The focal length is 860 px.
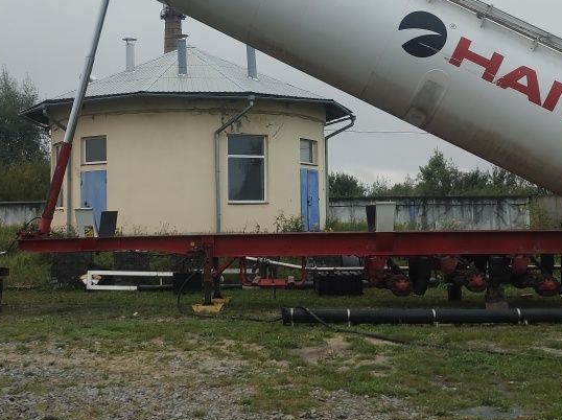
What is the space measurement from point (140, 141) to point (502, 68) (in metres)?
10.1

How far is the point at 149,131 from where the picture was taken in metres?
20.1

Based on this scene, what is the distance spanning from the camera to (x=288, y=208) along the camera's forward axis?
69.4 feet

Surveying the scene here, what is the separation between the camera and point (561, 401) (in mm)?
7797

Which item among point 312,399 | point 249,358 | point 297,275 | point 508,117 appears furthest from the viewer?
point 297,275

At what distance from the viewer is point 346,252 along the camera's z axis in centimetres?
1379

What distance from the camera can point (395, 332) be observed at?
38.6 ft

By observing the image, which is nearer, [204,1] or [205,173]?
[204,1]

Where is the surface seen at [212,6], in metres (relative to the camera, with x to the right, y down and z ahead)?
(-1.04, -3.09, 12.77)

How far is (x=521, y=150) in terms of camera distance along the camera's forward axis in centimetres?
1270

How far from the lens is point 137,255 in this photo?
1857 cm

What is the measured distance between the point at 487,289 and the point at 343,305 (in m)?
2.34

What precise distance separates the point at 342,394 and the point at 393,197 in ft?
75.9

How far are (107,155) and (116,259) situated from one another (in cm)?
291

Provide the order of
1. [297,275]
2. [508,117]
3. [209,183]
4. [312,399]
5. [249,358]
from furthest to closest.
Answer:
[209,183] > [297,275] > [508,117] > [249,358] > [312,399]

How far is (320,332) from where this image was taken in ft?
38.5

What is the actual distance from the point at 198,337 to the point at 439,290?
7.16 metres

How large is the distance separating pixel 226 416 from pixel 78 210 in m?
9.04

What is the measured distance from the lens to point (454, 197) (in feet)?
92.1

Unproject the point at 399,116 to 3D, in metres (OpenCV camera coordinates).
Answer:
(1.78, -1.42, 12.99)

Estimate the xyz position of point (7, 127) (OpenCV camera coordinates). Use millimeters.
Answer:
(-15128, -4539, 46375)

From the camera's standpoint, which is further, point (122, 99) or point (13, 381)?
point (122, 99)
